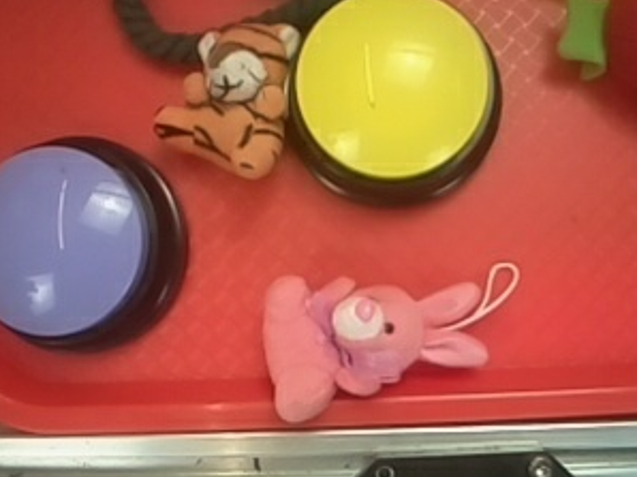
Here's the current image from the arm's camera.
can see the yellow button: Yes.
pixel of the lavender button: (63, 238)
the surface at (174, 360) distance to camera: 30 centimetres.
tiger plush pixel: (236, 97)
the surface at (210, 110) range from camera: 28 centimetres.
can see the red tray: Yes.
